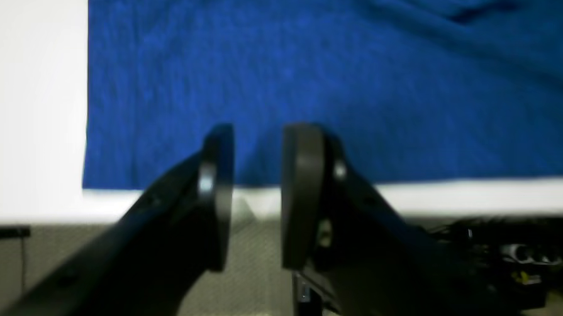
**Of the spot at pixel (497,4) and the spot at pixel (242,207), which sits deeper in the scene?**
the spot at pixel (497,4)

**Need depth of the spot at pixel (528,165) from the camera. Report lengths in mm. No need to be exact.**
about 171 mm

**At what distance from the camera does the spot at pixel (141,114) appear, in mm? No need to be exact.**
about 160 mm

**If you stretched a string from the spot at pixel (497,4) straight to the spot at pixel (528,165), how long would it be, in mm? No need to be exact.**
about 86 mm

